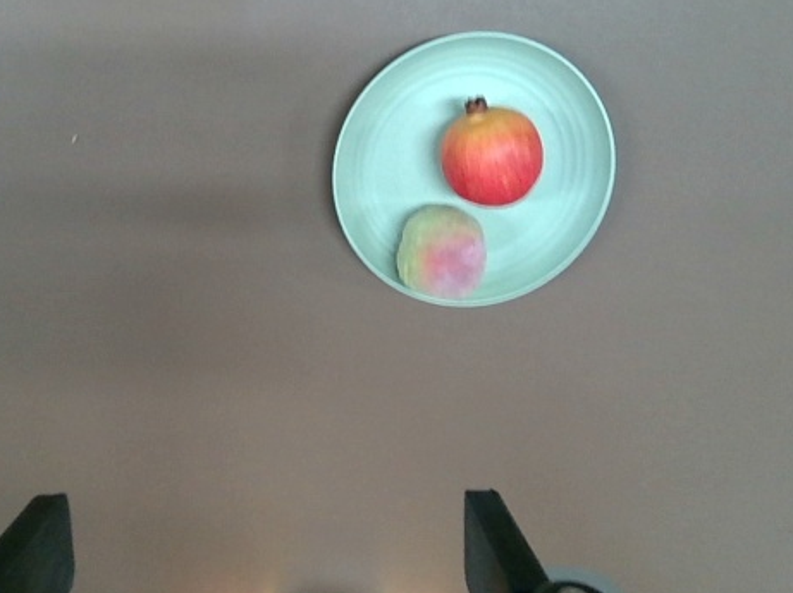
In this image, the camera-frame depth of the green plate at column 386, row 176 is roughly 55.6cm.
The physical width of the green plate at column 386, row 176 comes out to 22.4cm.
